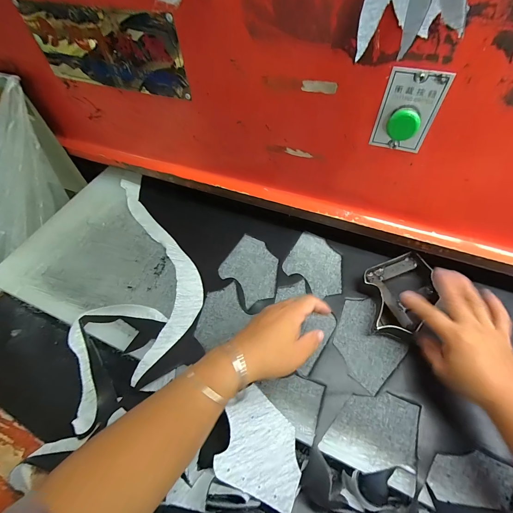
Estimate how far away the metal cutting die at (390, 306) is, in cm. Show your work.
Opposite edges: (409, 251), (409, 338)
Real size ≈ 13.7 cm
Size in the image = 338 - 251 = 87 px
Focal length ≈ 280 px
Distance from the camera = focal length * real size / size in the image = 280 * 13.7 / 87 = 44.1 cm
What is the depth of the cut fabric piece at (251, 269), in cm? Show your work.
Opposite edges: (235, 246), (273, 303)
Real size ≈ 12.1 cm
Size in the image = sqrt((273 - 235)^2 + (303 - 246)^2) = 69 px
Distance from the camera = focal length * real size / size in the image = 280 * 12.1 / 69 = 49.1 cm
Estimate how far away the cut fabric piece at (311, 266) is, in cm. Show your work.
Opposite edges: (288, 254), (341, 292)
Real size ≈ 11.5 cm
Size in the image = sqrt((341 - 288)^2 + (292 - 254)^2) = 65 px
Distance from the camera = focal length * real size / size in the image = 280 * 11.5 / 65 = 49.5 cm
